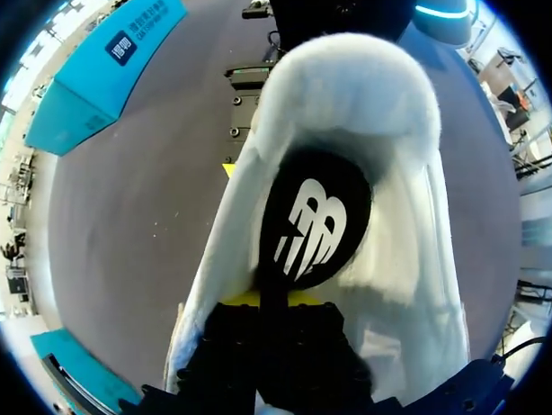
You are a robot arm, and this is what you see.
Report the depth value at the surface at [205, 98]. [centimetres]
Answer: 16.6 cm
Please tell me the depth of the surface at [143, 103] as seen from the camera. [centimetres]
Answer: 18.0 cm
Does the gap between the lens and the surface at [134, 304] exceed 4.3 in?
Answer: yes
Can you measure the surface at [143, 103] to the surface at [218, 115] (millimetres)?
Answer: 135 mm
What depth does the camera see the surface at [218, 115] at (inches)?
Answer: 6.3 in
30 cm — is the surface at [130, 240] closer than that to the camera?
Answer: yes
